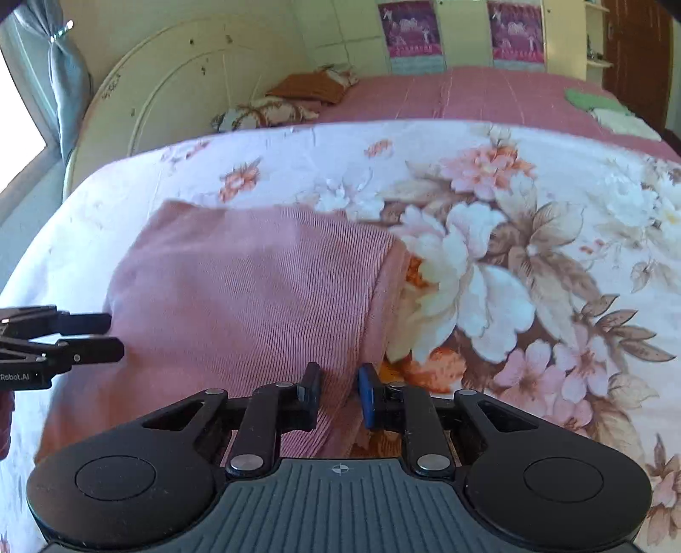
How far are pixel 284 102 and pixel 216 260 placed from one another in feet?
4.20

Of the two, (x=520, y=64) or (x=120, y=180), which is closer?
(x=120, y=180)

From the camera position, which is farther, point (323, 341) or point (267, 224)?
point (267, 224)

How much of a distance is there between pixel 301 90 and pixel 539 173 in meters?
1.44

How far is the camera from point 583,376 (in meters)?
0.13

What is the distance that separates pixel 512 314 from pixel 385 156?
0.693 ft

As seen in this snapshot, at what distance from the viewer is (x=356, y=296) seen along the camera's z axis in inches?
5.84

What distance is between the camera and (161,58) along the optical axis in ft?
2.71

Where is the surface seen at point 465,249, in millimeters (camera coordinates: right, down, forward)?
(84, -30, 204)

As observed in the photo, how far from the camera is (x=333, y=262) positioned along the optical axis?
16.2 cm

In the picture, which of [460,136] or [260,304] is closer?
[260,304]

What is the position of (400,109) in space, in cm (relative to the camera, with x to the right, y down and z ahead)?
(23.8, -74.3, 111.5)

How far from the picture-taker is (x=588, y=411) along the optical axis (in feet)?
0.39

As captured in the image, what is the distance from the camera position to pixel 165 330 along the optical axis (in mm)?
164

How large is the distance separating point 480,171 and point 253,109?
1148 mm

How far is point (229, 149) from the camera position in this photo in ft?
1.37

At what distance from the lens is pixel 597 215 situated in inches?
7.46

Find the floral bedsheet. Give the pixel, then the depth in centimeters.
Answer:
[511, 255], 19.0 centimeters
